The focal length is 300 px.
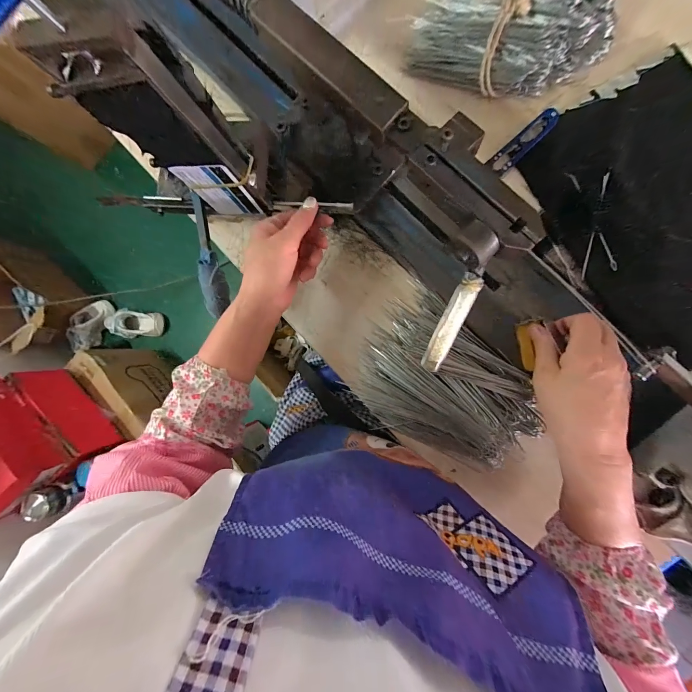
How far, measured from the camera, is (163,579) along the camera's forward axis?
159 millimetres

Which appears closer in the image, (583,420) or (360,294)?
(583,420)

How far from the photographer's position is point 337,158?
360 millimetres

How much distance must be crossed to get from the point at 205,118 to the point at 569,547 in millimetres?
463

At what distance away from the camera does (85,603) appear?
13.2cm

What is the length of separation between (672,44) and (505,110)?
0.587 ft

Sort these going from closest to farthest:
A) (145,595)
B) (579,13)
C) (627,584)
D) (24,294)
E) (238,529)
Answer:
(145,595) → (238,529) → (627,584) → (579,13) → (24,294)

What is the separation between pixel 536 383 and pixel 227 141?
0.36 m

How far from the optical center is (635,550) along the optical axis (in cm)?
25.0

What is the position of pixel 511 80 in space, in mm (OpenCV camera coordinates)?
(190, -305, 350)

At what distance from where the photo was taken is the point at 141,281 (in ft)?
4.17

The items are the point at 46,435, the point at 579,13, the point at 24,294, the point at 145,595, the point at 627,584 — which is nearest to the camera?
the point at 145,595

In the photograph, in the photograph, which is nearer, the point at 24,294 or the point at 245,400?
the point at 245,400

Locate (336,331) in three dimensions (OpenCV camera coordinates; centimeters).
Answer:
(-1.3, -1.9, 41.2)

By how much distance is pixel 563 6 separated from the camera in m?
0.33

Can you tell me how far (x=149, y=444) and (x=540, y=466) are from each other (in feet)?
1.35

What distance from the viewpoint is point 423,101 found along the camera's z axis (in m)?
0.39

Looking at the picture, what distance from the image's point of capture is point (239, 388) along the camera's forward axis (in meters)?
0.33

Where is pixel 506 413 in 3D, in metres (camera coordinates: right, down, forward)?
(0.176, 0.074, 0.335)

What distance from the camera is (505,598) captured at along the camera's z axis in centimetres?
19.8

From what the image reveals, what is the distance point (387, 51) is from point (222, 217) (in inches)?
11.88

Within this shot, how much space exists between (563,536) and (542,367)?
0.15 meters

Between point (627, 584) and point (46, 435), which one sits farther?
point (46, 435)
